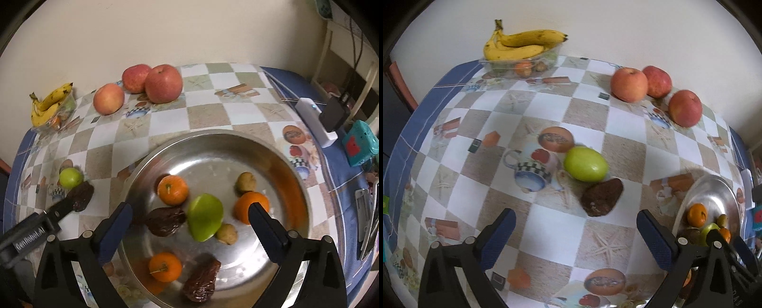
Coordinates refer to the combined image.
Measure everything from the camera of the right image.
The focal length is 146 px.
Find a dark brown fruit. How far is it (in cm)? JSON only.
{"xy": [602, 198], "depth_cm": 14.2}
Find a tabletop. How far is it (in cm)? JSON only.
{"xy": [622, 151], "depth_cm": 19.2}
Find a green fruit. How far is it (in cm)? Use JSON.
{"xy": [586, 164], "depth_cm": 15.1}
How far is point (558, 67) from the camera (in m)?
0.283
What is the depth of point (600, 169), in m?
0.154
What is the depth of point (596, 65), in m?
0.291
